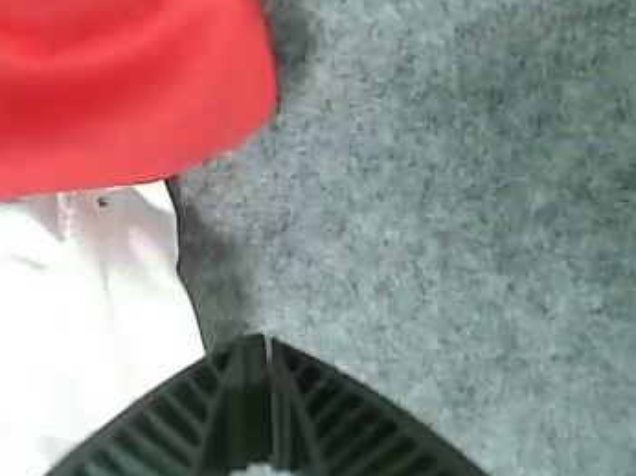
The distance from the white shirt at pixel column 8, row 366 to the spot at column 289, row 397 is 3.9 inches.
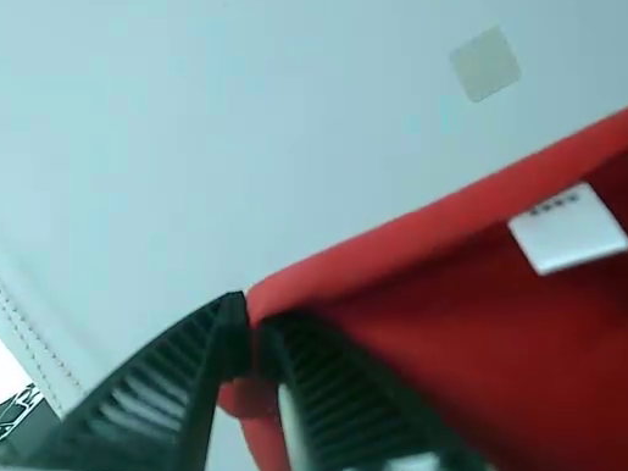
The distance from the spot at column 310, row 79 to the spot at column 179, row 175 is 6.7 inches.
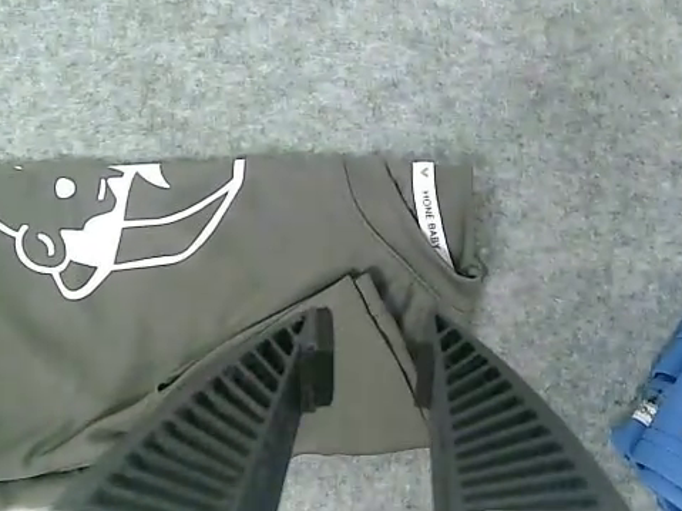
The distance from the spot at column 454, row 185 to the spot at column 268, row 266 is 3.9 inches.
